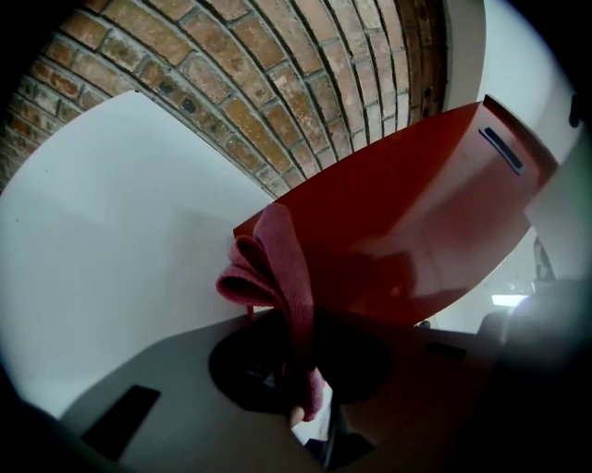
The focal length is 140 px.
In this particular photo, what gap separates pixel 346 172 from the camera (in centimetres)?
13.8

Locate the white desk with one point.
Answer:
(111, 241)

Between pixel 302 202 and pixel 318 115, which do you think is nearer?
pixel 302 202

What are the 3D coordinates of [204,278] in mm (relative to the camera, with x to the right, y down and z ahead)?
(-109, 49, 147)

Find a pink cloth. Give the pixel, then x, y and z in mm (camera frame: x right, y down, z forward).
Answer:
[276,267], at (-14, 20, 94)

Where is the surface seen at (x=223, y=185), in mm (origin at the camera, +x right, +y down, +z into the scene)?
(-146, -105, 251)

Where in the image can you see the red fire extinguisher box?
[407, 230]

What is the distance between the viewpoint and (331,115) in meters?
0.27

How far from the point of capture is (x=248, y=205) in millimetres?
308

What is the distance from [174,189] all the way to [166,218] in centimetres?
4.9

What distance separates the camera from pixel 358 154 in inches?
5.35

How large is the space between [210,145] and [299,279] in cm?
34.5

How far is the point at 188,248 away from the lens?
0.468ft

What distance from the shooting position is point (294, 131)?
28.7 cm

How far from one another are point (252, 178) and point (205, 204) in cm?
21.4

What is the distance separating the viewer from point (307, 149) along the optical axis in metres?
0.34

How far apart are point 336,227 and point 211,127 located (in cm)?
32.0

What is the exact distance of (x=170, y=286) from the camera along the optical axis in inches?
4.22

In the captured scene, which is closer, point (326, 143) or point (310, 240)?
point (310, 240)

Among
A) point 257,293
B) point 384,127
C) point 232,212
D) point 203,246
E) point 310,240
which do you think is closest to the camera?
point 257,293
